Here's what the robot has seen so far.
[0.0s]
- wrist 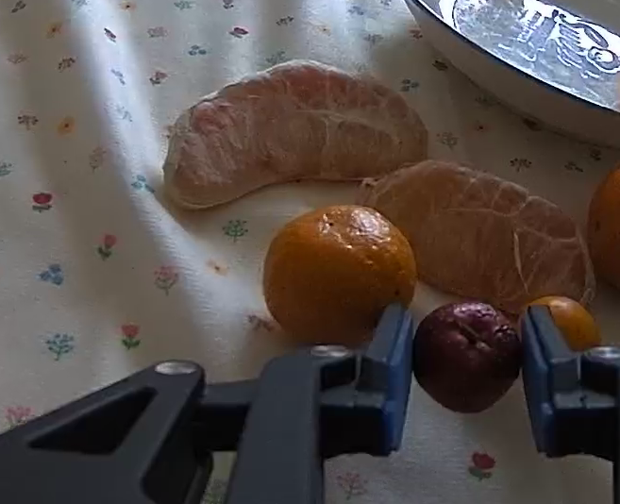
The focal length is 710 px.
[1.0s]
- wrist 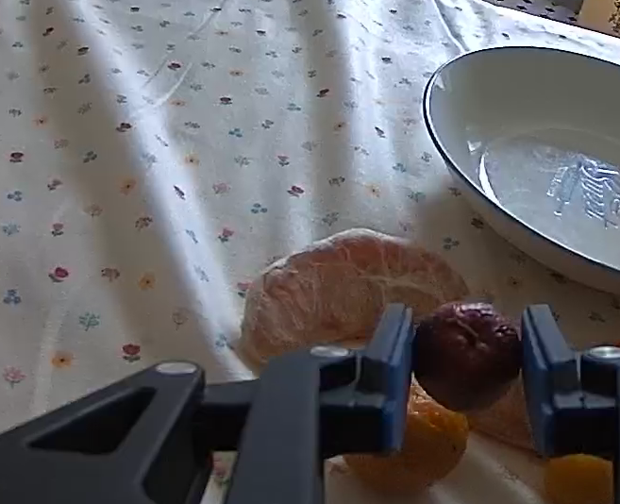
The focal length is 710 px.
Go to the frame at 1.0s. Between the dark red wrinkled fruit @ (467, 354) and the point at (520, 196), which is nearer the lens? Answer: The dark red wrinkled fruit @ (467, 354)
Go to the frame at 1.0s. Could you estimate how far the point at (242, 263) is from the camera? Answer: 11.3 in
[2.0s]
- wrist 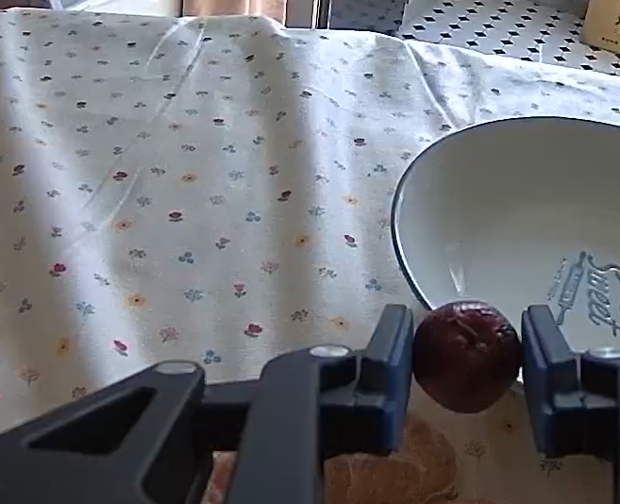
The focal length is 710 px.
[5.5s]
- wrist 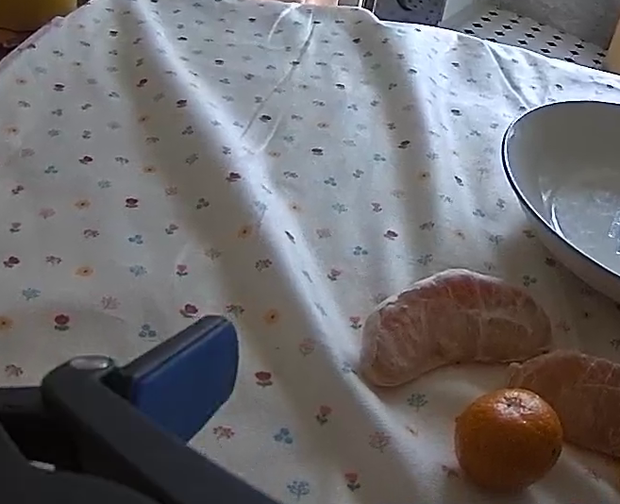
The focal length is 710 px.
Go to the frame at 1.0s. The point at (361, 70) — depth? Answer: 16.1 in
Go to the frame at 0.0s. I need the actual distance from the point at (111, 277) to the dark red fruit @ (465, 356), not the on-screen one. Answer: 4.4 in
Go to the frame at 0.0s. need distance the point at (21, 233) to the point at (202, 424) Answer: 5.2 in
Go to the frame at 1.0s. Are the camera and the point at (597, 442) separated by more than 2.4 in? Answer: Yes
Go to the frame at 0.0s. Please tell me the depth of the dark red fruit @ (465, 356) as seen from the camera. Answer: 5.0 in
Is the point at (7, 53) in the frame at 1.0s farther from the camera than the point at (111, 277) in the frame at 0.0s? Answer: Yes
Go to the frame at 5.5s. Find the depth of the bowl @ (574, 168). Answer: 16.1 in
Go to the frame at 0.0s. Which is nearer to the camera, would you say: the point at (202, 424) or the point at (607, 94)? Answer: The point at (202, 424)
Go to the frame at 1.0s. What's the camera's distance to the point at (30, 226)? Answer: 10.9 in
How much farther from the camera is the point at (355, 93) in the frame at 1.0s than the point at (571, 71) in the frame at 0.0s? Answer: 3.6 in
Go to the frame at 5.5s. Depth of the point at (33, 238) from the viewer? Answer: 12.7 in
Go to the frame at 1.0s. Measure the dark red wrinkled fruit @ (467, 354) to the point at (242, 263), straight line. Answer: 6.7 in
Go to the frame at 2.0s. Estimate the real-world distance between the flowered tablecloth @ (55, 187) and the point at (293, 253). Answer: 4.9 in
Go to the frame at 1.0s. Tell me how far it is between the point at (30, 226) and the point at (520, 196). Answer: 9.0 in
